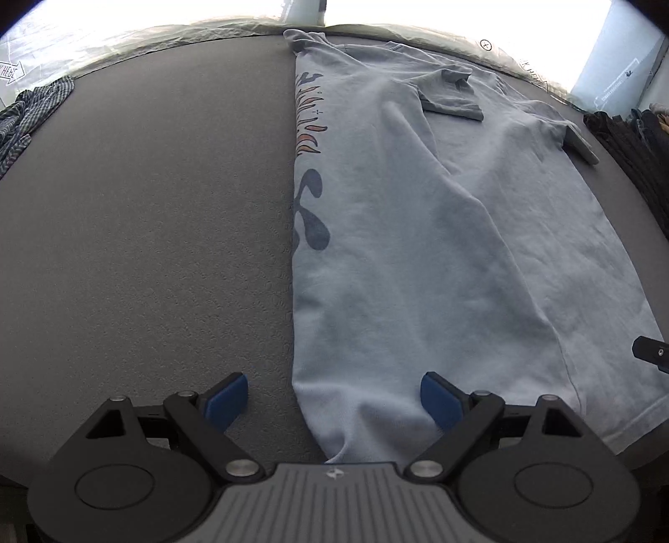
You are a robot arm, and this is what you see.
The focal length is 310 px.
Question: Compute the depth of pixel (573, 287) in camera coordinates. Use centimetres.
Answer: 20.3 cm.

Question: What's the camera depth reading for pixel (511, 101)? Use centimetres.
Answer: 37.7 cm.

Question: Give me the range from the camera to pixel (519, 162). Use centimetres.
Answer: 26.5 cm.

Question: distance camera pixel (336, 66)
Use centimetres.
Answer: 31.7 cm.

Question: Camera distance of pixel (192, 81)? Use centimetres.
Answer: 31.8 cm.

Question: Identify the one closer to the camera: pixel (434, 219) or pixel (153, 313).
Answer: Pixel (153, 313).

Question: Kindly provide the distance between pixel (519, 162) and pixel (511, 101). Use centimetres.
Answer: 23.9 cm.

